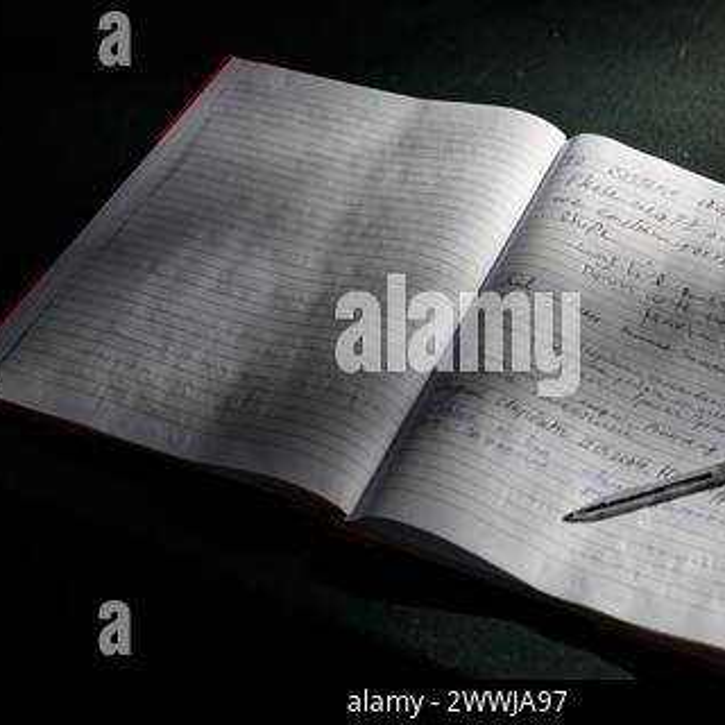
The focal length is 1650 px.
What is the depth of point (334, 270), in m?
0.793
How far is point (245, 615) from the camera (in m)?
0.704
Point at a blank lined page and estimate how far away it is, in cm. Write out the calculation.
Pixel: (268, 275)
Endpoints: (46, 411), (531, 116)
Size in pixels = √((531 - 46)² + (411 - 116)²) = 568 px
Real size ≈ 27.4 cm
Depth = focal length × real size / size in pixels = 1650 × 27.4 / 568 = 79.6 cm
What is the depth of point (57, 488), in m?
0.735
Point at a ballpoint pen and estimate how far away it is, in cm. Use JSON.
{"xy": [723, 472], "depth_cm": 70.5}
